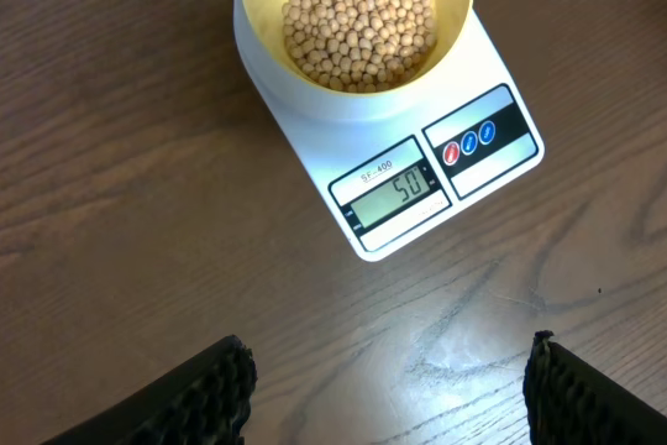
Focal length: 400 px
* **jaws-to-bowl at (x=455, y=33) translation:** 3.3 centimetres to the right, 6.9 centimetres up, 16.4 centimetres forward.
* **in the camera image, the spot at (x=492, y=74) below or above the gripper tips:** Above.
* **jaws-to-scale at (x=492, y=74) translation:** 6.7 centimetres to the right, 4.3 centimetres up, 21.7 centimetres forward.
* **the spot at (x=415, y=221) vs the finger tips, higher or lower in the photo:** Higher.
